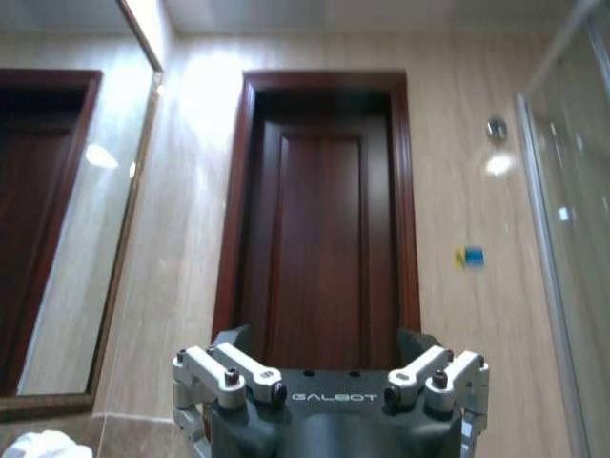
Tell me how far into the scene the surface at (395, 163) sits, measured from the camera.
It's 135.4 centimetres away.
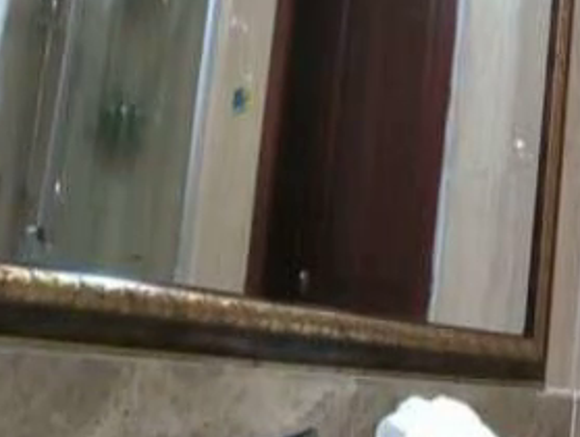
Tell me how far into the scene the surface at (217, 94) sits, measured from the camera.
It's 216.0 centimetres away.
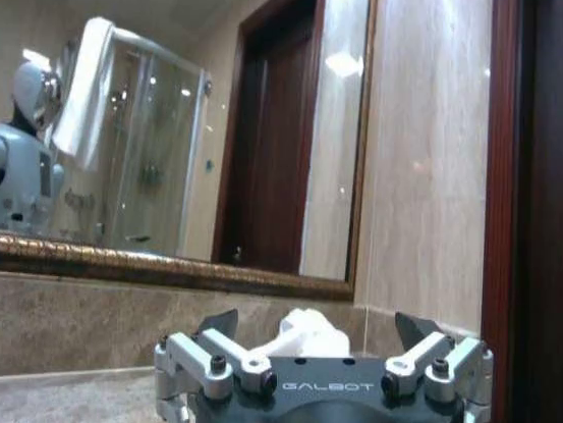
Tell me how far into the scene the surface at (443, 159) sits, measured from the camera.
It's 95.9 centimetres away.
